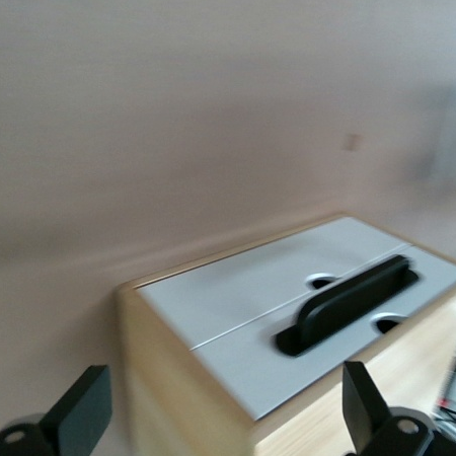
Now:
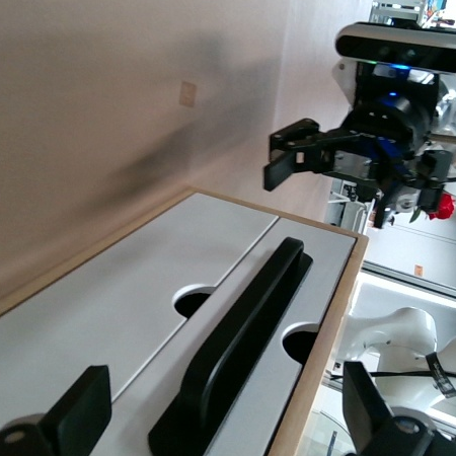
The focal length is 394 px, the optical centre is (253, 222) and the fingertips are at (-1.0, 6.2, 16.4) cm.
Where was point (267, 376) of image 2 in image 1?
[352, 334]
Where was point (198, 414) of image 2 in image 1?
[300, 333]
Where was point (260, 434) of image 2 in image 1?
[336, 357]
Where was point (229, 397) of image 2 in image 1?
[323, 334]
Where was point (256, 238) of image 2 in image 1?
[382, 254]
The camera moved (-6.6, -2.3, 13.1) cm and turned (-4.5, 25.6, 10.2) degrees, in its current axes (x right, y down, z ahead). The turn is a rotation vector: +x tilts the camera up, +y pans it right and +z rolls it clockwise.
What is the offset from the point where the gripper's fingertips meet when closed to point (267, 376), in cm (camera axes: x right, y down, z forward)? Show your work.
Match in image 1: (352, 334)
Lens distortion: small
Corrected for the turn = (352, 334) rotated by (4.5, -25.6, -10.2) degrees = (189, 296)
Disparity in y = 296 - 376 = -80 px
Pixels from centre = 296 - 222 = 74 px
Depth = (focal length × move down - pixels from centre × move ahead) / disparity = (394 × (-2.3) - 74 × 13.1) / (-80) = (-906.2 - 969.4) / (-80) = -1875.6 / (-80) = 23.4 cm
Right of the camera = (x - centre x) × depth / focal length = (267 - 253) × 23.4 / 394 = 0.8 cm
Down from the camera = (y - centre y) × depth / focal length = (376 - 222) × 23.4 / 394 = 9.1 cm
From the fingertips = (right, down, depth) - fingertips = (0.8, 9.1, 23.4) - (-1.0, 6.2, 16.4) = (1.8, 2.9, 7.0) cm
Between the fingers? no
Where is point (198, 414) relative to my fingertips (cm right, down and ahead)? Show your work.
Match in image 1: (300, 333)
Lens distortion: small
Corrected for the turn = (300, 333) rotated by (4.5, -25.6, -10.2) degrees = (138, 309)
Disparity in y = 309 - 414 = -105 px
Pixels from centre = 309 - 222 = 87 px
Depth = (focal length × move down - pixels from centre × move ahead) / disparity = (394 × (-2.3) - 87 × 13.1) / (-105) = (-906.2 - 1139.7) / (-105) = -2045.9 / (-105) = 19.5 cm
Right of the camera = (x - centre x) × depth / focal length = (198 - 253) × 19.5 / 394 = -2.7 cm
Down from the camera = (y - centre y) × depth / focal length = (414 - 222) × 19.5 / 394 = 9.5 cm
From the fingertips = (right, down, depth) - fingertips = (-2.7, 9.5, 19.5) - (-1.0, 6.2, 16.4) = (-1.7, 3.3, 3.1) cm
Between the fingers? no
